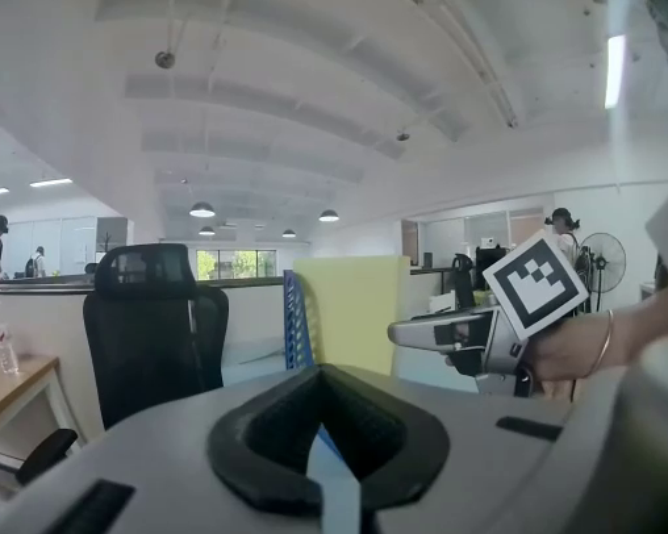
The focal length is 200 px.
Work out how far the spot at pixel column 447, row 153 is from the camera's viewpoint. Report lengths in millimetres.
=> It's roughly 3324mm from the lens.
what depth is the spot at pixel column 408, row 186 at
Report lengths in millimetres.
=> The depth is 4035mm.
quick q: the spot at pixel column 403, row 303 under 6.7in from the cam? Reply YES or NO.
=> NO
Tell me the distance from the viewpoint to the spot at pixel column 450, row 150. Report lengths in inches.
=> I'd estimate 129.0in.
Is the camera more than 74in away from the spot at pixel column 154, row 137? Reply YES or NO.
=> YES
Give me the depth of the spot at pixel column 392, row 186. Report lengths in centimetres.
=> That's 434.0cm.
